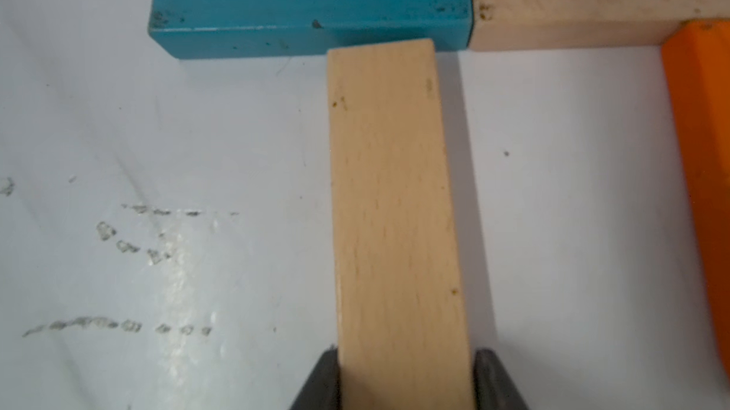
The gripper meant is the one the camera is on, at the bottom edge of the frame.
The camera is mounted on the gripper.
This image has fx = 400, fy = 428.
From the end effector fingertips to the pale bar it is 31 mm.
